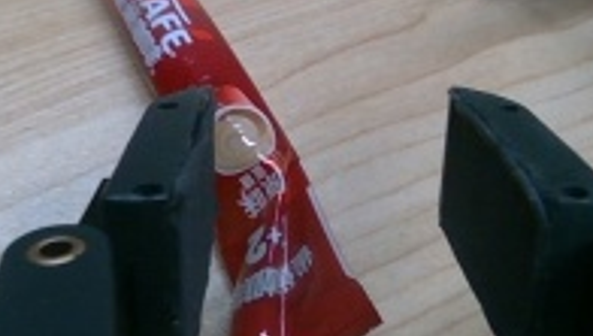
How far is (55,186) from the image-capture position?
0.440 ft

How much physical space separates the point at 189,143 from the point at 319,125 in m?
0.072

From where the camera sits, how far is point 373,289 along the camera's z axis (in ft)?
0.453

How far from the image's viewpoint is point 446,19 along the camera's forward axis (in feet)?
0.590

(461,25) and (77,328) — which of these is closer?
(77,328)

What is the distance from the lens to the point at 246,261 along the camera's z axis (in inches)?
4.81

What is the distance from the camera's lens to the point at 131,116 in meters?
0.145

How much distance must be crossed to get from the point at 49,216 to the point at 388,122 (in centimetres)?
8.0

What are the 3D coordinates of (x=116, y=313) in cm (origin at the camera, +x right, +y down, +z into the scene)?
(-1.7, 1.4, 6.3)

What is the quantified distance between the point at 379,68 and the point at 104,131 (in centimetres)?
7.0

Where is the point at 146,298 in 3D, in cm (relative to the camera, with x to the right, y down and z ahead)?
(-1.7, 1.5, 7.7)

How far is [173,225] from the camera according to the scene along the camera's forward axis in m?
0.074

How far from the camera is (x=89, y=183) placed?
0.136 meters

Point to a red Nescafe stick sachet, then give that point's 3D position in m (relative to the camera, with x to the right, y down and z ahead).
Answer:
(201,59), at (-0.020, -0.023, 0.137)

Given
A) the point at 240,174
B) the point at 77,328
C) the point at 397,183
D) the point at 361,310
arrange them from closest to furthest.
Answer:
the point at 77,328
the point at 361,310
the point at 240,174
the point at 397,183

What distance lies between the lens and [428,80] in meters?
0.168

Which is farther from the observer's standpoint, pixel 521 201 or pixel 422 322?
pixel 422 322

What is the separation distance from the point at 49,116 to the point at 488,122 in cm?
9.5
